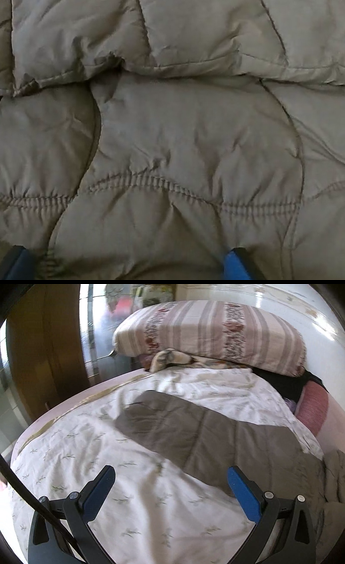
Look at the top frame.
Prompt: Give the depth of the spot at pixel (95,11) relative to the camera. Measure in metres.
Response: 0.14 metres

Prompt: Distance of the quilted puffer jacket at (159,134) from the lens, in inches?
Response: 5 inches

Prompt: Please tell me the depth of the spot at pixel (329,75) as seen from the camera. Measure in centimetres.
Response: 15 centimetres

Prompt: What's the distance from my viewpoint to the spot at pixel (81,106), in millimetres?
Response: 144 millimetres

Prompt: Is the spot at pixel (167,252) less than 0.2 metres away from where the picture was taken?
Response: Yes

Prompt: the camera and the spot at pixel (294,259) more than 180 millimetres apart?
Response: No

